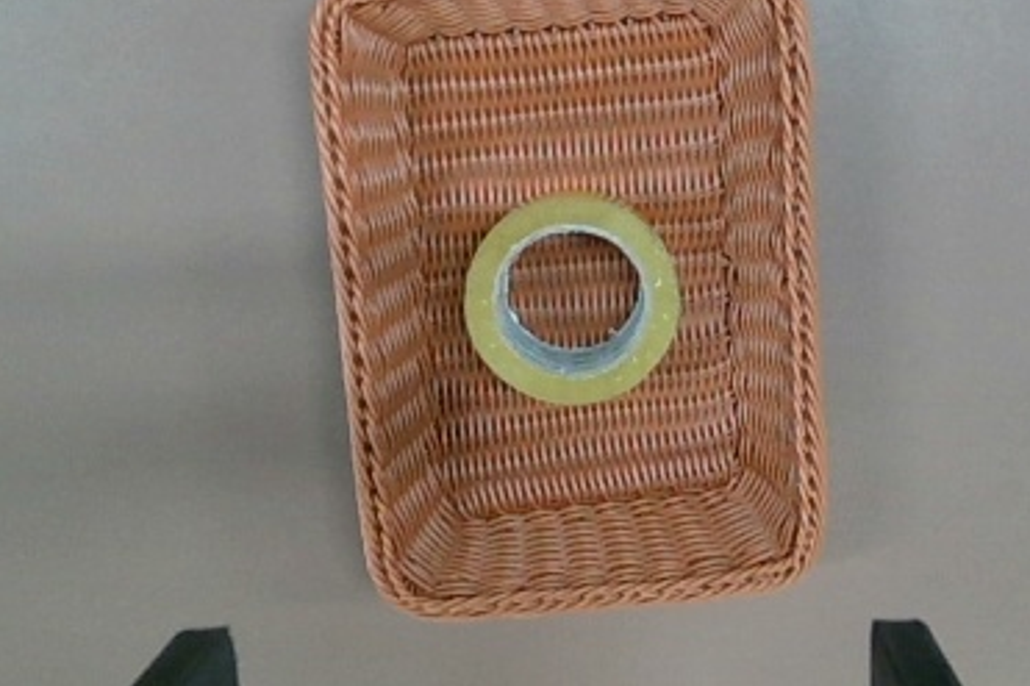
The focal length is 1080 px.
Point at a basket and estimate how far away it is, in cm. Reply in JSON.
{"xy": [628, 73], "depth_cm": 58.6}
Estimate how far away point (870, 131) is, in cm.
59.7
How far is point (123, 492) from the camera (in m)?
0.620
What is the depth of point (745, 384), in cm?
60.9
